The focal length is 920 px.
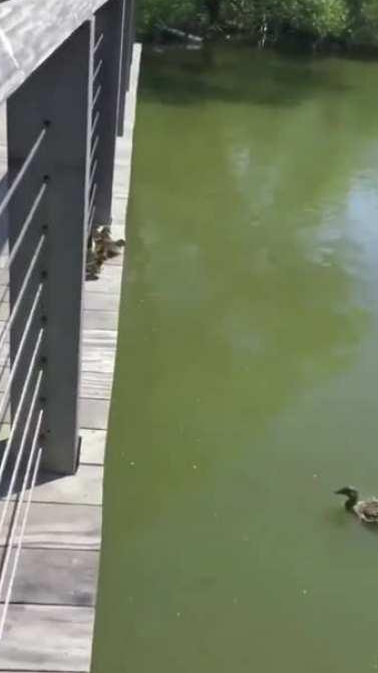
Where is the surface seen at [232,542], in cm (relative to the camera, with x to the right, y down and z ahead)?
(14, 69, 306)

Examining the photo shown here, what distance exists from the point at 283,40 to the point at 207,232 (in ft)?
23.9

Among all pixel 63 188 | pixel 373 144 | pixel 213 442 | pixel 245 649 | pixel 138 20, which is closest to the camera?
pixel 63 188

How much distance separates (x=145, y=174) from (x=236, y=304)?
220cm

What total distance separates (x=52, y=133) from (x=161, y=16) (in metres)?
10.6

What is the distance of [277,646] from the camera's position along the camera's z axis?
2.70m

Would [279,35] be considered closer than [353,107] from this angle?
No

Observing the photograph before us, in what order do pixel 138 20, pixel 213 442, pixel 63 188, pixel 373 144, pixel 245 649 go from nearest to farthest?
pixel 63 188, pixel 245 649, pixel 213 442, pixel 373 144, pixel 138 20

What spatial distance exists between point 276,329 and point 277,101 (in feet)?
17.5

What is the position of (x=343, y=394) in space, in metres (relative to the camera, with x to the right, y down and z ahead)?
(0.68, 0.26, 4.02)

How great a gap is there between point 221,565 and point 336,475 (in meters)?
0.68

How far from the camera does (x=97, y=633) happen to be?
8.80 ft

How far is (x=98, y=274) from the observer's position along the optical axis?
2.85 metres

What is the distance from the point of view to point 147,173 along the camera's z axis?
6664mm

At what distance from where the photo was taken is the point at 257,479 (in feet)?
11.0

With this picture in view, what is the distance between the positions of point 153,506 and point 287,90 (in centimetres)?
750

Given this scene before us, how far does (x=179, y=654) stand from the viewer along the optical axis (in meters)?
2.64

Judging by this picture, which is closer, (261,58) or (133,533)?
(133,533)

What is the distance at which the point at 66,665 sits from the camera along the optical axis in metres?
1.52

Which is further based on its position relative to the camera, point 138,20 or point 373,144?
point 138,20

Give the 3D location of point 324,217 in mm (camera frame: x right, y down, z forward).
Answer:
(915, -806, 6183)

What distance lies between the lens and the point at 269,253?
550 centimetres

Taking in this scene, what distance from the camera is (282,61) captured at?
37.7 ft
